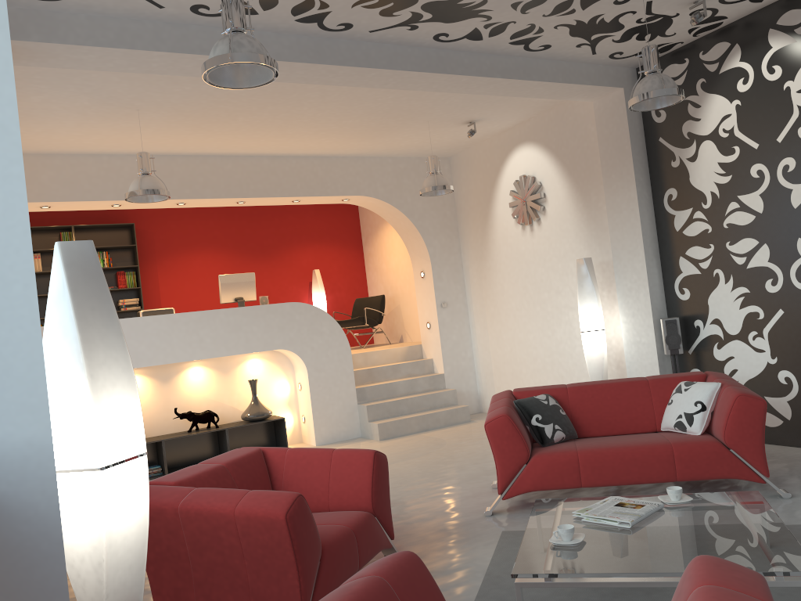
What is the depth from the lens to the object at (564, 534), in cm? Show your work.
Opposite edges: (551, 536), (584, 536)
Actual size across the line of sight ≈ 15.5 cm
Apparent size = 584 − 551 = 33 px
Focal length ≈ 690 px
Distance from the camera = focal length × actual size / apparent size = 690 × 15.5 / 33 = 324.1 cm
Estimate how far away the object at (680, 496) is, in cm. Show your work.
Opposite edges: (657, 496), (692, 499)
Actual size across the line of sight ≈ 18.2 cm
Apparent size = √((692 − 657)² + (499 − 496)²) = 35 px
Distance from the camera = focal length × actual size / apparent size = 690 × 18.2 / 35 = 358.8 cm
